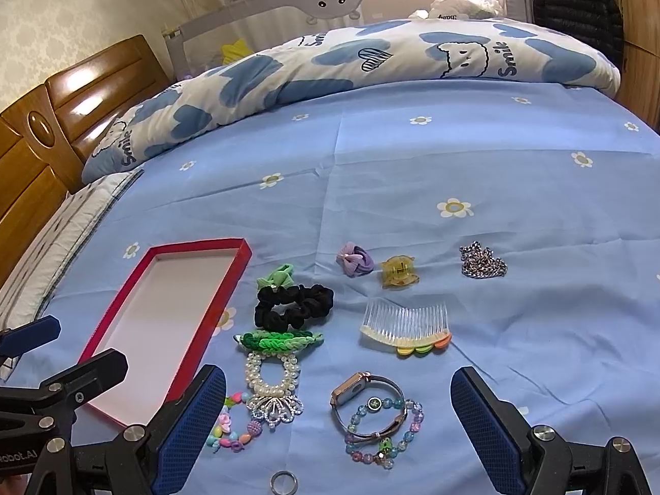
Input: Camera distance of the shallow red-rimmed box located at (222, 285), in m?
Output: Somewhere near 0.365 meters.
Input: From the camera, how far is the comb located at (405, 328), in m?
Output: The camera is 0.296 meters from the comb located at (405, 328).
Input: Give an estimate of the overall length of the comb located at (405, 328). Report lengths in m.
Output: Around 0.089 meters, longest side.
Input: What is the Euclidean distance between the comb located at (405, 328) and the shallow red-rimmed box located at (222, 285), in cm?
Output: ~22.1 centimeters
